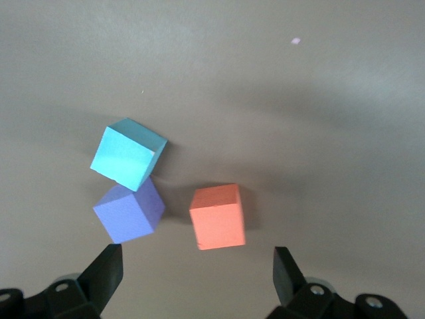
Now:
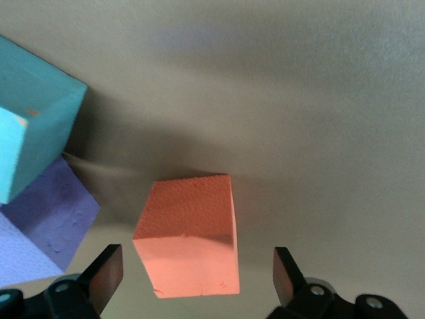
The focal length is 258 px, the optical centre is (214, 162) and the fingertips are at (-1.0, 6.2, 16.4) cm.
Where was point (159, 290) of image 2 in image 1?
[201, 243]
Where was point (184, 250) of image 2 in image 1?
[214, 214]
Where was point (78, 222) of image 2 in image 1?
[157, 211]
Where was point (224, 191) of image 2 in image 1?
[234, 189]
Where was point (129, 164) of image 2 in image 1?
[183, 180]
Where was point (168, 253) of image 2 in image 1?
[207, 217]
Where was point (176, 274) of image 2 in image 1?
[210, 231]
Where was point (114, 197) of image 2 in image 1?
[173, 200]
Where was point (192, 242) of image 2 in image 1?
[219, 209]
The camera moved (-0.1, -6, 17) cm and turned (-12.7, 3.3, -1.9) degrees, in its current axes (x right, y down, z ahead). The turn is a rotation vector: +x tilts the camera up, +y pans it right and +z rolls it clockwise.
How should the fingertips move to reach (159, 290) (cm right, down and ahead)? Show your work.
Same point in image 1: (201, 243)
Lens distortion: small
With the camera's turn undone = (201, 243) rotated by (12.7, -3.3, 1.9) degrees = (185, 183)
Parallax in y = 183 − 290 = -107 px
Pixels from centre = 183 − 162 = 21 px
Depth = (focal length × move down − pixels from centre × move ahead) ÷ parallax = (258 × (-6) − 21 × 17) ÷ (-107) = (-1548 − 357) ÷ (-107) = -1905 ÷ (-107) = 17.8 cm
Right of the camera = (x − centre x) × depth ÷ focal length = (159 − 214) × 17.8 ÷ 258 = -3.8 cm
Down from the camera = (y − centre y) × depth ÷ focal length = (290 − 162) × 17.8 ÷ 258 = 8.8 cm
From the fingertips = (right, down, depth) − fingertips = (-3.8, 8.8, 17.8) − (-1.0, 6.2, 16.4) = (-2.8, 2.6, 1.4) cm
Between the fingers? no
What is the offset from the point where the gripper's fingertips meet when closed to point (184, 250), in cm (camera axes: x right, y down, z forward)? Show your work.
Same point in image 1: (214, 214)
Lens distortion: small
With the camera's turn undone = (214, 214) rotated by (12.7, -3.3, 1.9) degrees = (198, 156)
Parallax in y = 156 − 250 = -94 px
Pixels from centre = 156 − 162 = -6 px
Depth = (focal length × move down − pixels from centre × move ahead) ÷ parallax = (258 × (-6) − (-6) × 17) ÷ (-94) = (-1548 − (-102)) ÷ (-94) = -1446 ÷ (-94) = 15.4 cm
Right of the camera = (x − centre x) × depth ÷ focal length = (184 − 214) × 15.4 ÷ 258 = -1.8 cm
Down from the camera = (y − centre y) × depth ÷ focal length = (250 − 162) × 15.4 ÷ 258 = 5.3 cm
From the fingertips = (right, down, depth) − fingertips = (-1.8, 5.3, 15.4) − (-1.0, 6.2, 16.4) = (-0.8, -0.9, -1.0) cm
Between the fingers? maybe
